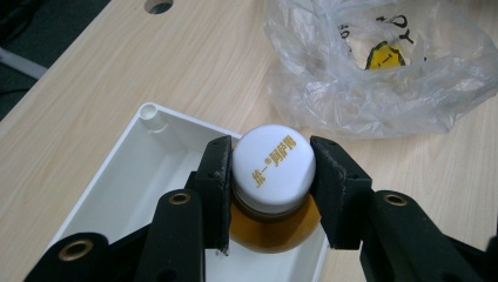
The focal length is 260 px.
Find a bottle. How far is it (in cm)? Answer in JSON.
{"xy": [260, 185], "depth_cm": 8.7}
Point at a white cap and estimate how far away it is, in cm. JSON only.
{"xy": [274, 155], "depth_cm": 9.1}
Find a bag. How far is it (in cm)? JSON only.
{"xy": [384, 69], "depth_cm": 27.6}
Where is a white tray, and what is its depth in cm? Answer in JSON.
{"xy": [154, 156], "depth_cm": 28.7}
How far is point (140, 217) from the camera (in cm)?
28.2
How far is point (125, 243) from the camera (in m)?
0.07
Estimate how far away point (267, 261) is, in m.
0.26
